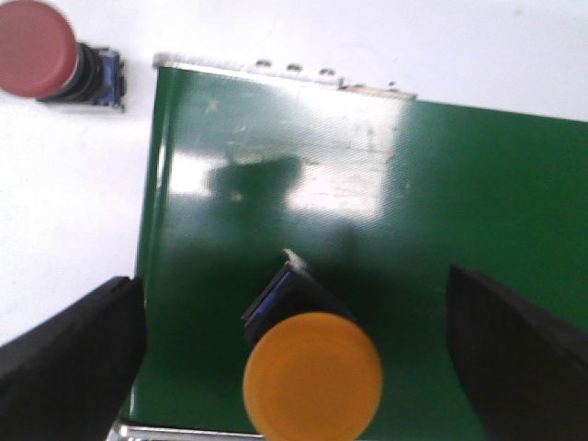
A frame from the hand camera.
(1) Suppose a person claims the yellow button at (x=313, y=371) is farther from the lens than the red button at (x=38, y=40). Is that person wrong or right?
Solution: Wrong
(2) Which side of the photo, bottom or top, should a crop start from so that the yellow button at (x=313, y=371) disappears before the red button at (x=38, y=40)?
Solution: Bottom
(3) Scanning the photo from the right edge inward, does the yellow button at (x=313, y=371) show up earlier than the red button at (x=38, y=40)?
Solution: Yes
(4) In Hebrew reading order, which of the red button at (x=38, y=40) or the yellow button at (x=313, y=371) would be read last?
Solution: The red button
